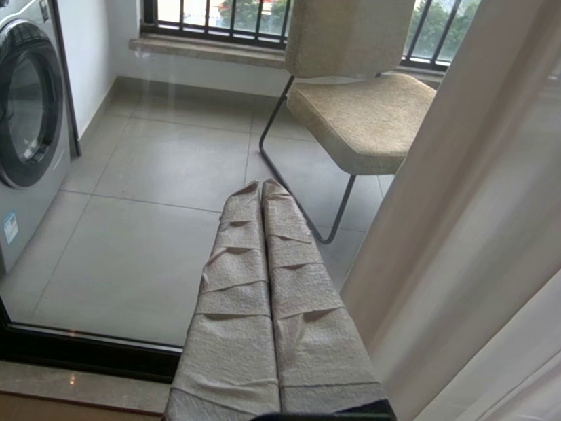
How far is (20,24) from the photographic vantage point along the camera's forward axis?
3.312 feet

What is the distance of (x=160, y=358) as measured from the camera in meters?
1.044

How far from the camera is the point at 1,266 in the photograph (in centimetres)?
110.6

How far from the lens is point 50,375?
0.996 meters

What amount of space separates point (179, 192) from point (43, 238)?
0.480 meters

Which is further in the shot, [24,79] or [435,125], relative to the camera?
[24,79]

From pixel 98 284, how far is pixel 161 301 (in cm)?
19.7

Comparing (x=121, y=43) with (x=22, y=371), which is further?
(x=121, y=43)

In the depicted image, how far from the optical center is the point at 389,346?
718mm

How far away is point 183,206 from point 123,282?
36.3cm

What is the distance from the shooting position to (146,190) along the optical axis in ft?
4.992

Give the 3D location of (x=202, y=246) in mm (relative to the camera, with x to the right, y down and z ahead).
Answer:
(-252, 117, 1389)

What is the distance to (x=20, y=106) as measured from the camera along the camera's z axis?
3.517 feet

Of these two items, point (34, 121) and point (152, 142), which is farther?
point (152, 142)

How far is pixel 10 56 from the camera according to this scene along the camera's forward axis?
0.983 metres

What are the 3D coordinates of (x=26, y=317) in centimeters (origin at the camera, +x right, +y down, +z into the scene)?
(-69.1, 29.2, 111.0)

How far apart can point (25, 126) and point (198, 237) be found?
23.92 inches
